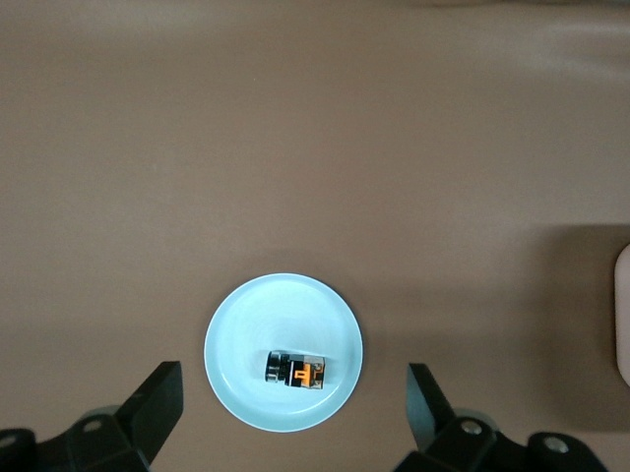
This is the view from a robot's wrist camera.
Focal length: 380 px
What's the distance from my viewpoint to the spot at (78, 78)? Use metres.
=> 0.471 m
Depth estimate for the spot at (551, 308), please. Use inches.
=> 18.6 in
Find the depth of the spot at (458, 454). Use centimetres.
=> 9.2 cm
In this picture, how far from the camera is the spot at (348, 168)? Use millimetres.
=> 474 mm
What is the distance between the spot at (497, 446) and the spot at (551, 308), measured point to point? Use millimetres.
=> 446 mm
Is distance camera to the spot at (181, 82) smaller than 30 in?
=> yes
